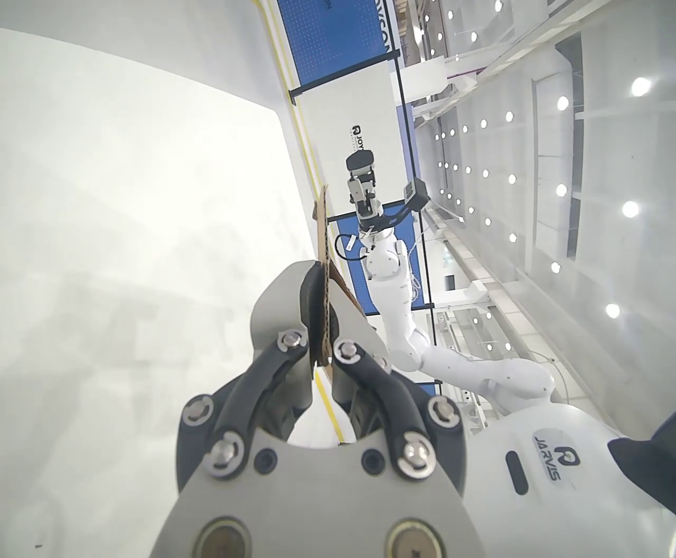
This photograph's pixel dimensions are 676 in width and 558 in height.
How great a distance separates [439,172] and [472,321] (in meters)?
3.797

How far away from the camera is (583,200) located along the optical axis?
347.0cm

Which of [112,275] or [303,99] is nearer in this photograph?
[112,275]

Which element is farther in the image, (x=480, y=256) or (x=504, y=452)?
(x=480, y=256)

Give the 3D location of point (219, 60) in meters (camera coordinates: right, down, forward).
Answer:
(-0.636, -1.377, 1.476)

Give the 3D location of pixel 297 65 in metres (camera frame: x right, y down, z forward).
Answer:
(-0.260, -2.285, 2.541)

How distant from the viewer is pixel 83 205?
0.689 feet

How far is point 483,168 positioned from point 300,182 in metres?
5.190

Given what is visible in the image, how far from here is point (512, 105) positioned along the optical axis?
427.2cm

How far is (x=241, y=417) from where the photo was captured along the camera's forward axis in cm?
6.6

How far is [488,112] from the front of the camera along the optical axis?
16.123 ft

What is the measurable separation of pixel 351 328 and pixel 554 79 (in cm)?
550.2

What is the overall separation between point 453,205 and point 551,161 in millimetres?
2845

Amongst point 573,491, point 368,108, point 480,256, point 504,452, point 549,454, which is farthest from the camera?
point 480,256

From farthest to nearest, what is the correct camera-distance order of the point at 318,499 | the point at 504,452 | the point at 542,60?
the point at 542,60 → the point at 504,452 → the point at 318,499

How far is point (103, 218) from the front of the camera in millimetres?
226

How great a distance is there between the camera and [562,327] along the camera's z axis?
4.228 metres

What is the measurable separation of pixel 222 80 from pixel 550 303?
19.098 feet

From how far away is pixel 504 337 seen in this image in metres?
5.291

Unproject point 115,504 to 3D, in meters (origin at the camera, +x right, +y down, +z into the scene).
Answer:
(-0.176, 0.188, 0.193)

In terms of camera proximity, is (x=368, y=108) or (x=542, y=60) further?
(x=542, y=60)

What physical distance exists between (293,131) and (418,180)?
258.3cm

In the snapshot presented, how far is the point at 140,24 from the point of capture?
0.937 meters
